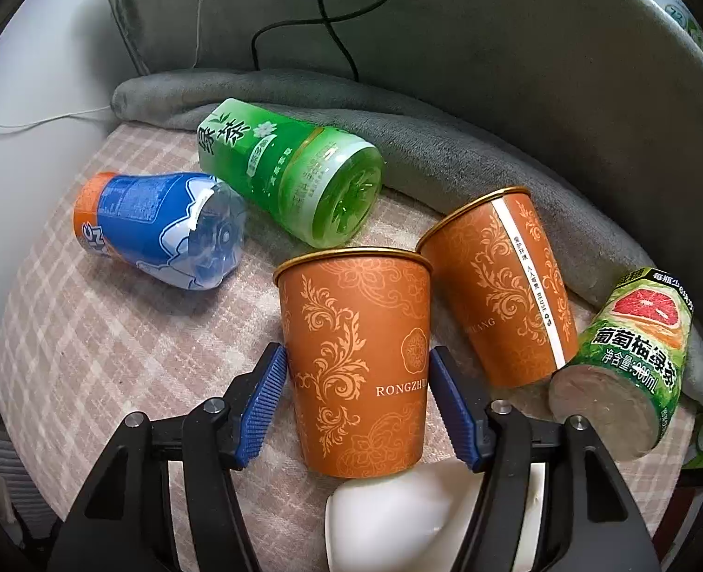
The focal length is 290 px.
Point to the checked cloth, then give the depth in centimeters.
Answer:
[110, 336], 15.1 centimeters

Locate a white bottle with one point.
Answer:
[399,523]

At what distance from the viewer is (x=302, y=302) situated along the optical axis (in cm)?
10.0

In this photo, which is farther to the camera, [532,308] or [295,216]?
[295,216]

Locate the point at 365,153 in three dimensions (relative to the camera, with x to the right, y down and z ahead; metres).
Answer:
(0.007, -0.065, 0.130)

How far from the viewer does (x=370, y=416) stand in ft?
0.30

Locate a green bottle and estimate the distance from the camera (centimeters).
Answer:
(296, 183), 12.4 centimeters

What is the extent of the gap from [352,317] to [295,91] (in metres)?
0.18

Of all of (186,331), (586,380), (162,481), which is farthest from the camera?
(186,331)

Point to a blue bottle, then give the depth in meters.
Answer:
[162, 229], 0.111 meters

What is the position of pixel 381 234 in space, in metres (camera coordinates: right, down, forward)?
(0.019, -0.032, 0.179)

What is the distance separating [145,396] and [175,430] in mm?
110

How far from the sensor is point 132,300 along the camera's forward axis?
6.37 inches

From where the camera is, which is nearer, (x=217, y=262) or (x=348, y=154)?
(x=348, y=154)

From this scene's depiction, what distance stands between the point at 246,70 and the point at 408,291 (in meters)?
0.24

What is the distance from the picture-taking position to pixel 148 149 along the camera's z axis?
219 millimetres

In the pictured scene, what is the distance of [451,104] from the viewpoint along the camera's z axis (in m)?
0.15

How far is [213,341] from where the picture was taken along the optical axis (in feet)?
0.51

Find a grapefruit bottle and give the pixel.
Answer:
[632, 360]

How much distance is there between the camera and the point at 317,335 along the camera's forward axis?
3.80 inches

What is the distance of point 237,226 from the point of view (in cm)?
15.0

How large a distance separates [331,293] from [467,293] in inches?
2.45
